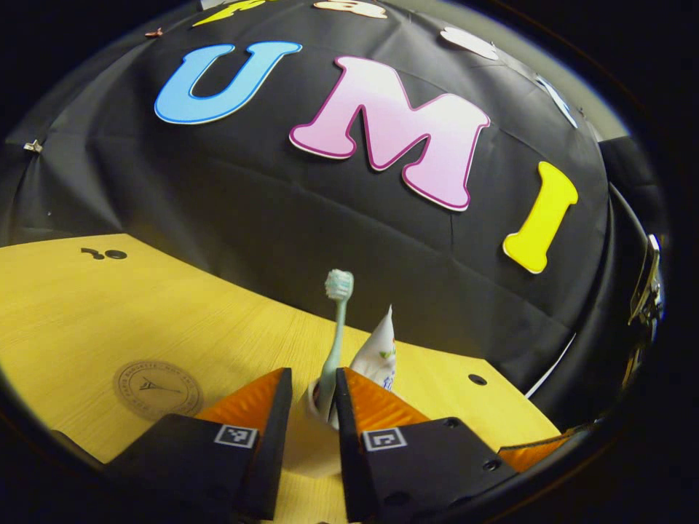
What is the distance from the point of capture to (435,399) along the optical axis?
0.307 meters

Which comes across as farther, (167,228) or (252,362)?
(167,228)

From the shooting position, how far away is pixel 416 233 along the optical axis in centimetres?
42.7

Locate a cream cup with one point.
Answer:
[311, 441]

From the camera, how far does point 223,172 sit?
1.226 feet

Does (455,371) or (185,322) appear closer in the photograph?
(185,322)

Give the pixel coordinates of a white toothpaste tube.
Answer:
(380, 352)

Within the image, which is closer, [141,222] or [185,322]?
[185,322]

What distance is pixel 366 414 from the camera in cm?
8.2

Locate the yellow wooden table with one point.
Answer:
(72, 305)

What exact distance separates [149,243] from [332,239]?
479mm

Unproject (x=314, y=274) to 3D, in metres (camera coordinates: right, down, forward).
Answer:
(-0.070, 0.027, 0.457)

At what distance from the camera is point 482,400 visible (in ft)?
1.085

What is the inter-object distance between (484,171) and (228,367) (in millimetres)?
579

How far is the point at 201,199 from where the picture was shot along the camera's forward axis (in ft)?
1.307

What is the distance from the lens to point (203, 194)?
39.4 cm

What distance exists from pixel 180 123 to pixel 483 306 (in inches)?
32.54

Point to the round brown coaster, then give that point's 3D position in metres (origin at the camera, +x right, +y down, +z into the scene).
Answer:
(159, 388), at (-0.178, 0.141, 0.134)

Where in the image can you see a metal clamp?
[646,283]

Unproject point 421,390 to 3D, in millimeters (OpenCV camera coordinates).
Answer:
(130, 244, 327)

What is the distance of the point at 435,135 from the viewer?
0.362m

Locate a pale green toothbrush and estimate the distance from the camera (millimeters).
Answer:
(333,359), 139 millimeters

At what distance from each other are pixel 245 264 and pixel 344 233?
0.225 metres
